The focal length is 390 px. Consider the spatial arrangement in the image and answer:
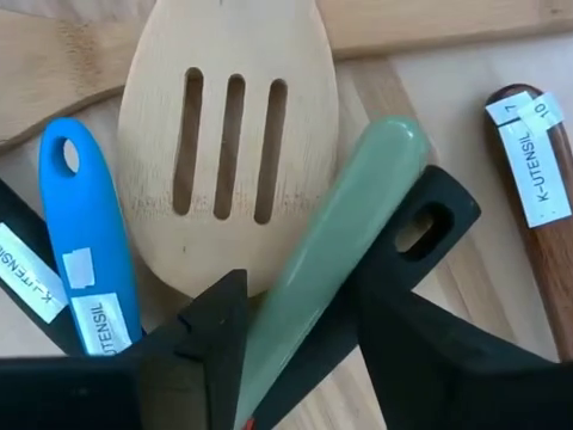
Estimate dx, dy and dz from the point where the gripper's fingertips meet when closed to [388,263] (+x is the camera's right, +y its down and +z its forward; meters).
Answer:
(0.024, -0.006, 0.001)

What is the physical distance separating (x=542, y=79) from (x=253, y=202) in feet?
0.32

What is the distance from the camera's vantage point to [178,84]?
106 millimetres

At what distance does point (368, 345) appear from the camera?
93 mm

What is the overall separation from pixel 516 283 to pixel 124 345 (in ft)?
0.40

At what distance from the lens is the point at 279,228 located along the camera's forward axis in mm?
108

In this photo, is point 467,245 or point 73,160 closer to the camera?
point 73,160

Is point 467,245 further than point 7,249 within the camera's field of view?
Yes

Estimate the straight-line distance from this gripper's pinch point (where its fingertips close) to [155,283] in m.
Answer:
0.05

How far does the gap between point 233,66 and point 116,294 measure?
6.9 cm

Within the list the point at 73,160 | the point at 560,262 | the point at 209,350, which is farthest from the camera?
the point at 560,262

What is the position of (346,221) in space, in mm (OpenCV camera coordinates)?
(15, 2, 101)

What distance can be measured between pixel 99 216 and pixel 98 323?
2.8 centimetres

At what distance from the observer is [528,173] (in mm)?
114

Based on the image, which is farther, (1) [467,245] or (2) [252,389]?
(1) [467,245]

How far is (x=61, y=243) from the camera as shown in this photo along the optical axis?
0.301ft

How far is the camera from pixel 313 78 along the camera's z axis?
0.11m

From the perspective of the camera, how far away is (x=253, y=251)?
0.354 ft

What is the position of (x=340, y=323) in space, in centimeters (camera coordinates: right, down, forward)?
(1.5, 3.0, 10.8)

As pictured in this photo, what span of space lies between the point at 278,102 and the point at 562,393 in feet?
0.29

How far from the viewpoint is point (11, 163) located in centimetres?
11.8

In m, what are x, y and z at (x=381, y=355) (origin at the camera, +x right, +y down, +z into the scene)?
(0.021, 0.031, 0.086)

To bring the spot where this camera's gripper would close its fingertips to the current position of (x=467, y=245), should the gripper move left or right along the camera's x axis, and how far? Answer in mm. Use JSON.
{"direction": "right", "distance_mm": 53}

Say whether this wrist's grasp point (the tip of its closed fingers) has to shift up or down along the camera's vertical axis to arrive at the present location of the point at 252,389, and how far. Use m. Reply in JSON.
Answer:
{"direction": "down", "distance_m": 0.027}

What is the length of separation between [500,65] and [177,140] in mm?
101

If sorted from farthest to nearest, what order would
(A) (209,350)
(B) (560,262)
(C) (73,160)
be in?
(B) (560,262) → (C) (73,160) → (A) (209,350)

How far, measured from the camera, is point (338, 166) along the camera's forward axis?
0.12 metres
